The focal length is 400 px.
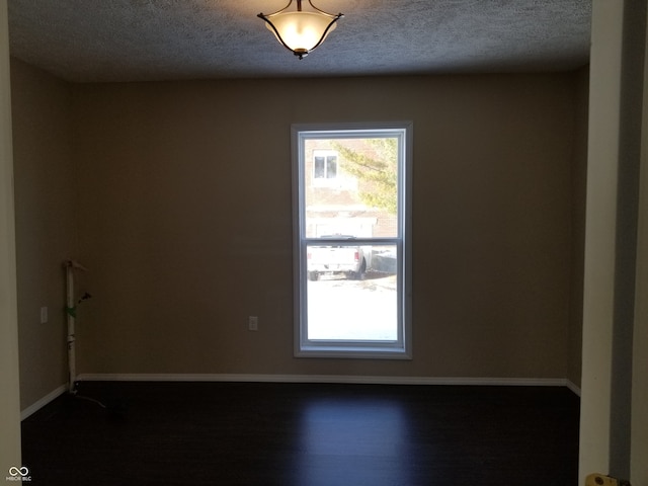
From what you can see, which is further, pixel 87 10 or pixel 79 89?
pixel 79 89

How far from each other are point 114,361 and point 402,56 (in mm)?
3532

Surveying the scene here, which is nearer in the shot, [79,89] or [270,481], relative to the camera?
[270,481]

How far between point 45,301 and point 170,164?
4.84 feet

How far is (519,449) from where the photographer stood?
252 cm

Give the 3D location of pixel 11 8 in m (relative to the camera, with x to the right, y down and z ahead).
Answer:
(-1.71, -1.28, 2.18)

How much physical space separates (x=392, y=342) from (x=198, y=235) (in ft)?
6.44

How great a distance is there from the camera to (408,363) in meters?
3.47

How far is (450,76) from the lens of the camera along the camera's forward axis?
3.31 m

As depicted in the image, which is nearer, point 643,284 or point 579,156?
point 643,284

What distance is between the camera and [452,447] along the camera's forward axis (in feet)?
8.36

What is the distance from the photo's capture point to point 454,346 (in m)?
3.43

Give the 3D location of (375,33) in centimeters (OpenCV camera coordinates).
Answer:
(33, -134, 255)

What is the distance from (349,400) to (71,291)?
242 cm

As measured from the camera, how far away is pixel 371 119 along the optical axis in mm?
3379

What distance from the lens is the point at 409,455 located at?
2.47 meters

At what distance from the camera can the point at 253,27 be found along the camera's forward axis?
2459 mm

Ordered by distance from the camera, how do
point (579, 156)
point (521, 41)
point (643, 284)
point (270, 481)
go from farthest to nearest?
point (579, 156)
point (521, 41)
point (270, 481)
point (643, 284)

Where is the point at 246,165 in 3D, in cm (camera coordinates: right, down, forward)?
(-67, -67, 345)

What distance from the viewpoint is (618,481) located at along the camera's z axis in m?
0.53

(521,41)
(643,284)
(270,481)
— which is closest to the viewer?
(643,284)

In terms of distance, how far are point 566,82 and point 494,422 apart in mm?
2737

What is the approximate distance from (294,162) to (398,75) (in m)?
1.13
